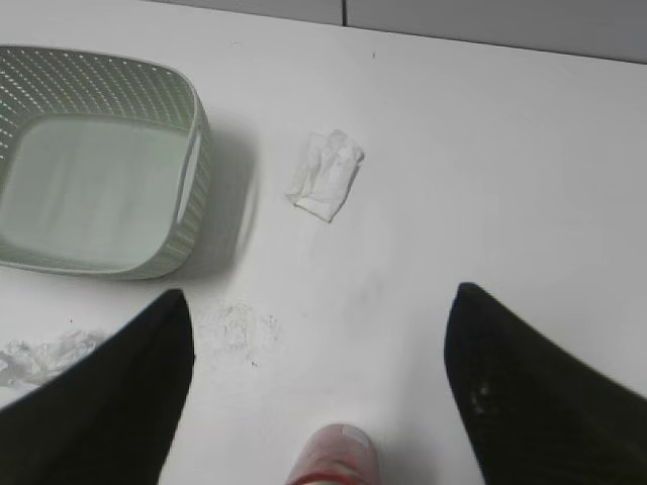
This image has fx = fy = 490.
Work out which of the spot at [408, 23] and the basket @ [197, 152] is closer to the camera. The basket @ [197, 152].
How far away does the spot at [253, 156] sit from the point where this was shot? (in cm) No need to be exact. Around 41 cm.
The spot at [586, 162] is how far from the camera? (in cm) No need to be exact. Around 38 cm.
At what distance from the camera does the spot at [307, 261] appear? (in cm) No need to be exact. Around 39 cm.
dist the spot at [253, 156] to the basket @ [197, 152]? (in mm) Around 87 mm.
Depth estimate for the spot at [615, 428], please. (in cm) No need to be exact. Around 7 cm.
